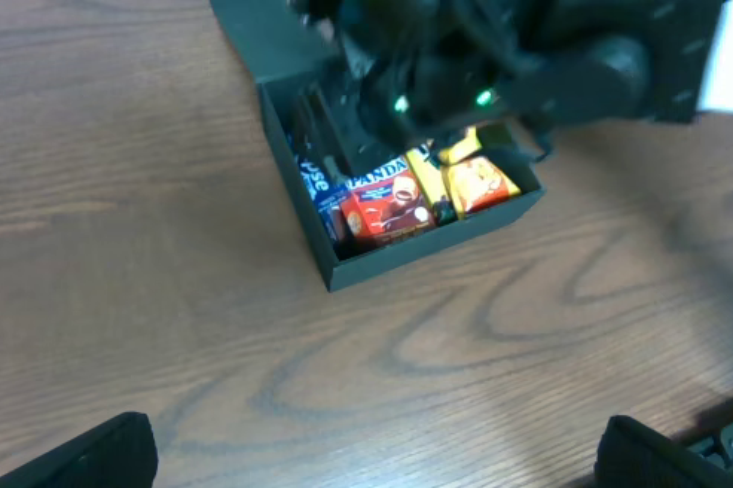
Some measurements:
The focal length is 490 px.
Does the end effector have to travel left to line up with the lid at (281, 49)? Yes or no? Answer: Yes.
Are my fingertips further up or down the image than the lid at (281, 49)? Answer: Down.
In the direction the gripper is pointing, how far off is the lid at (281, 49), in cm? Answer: 41.8 cm.
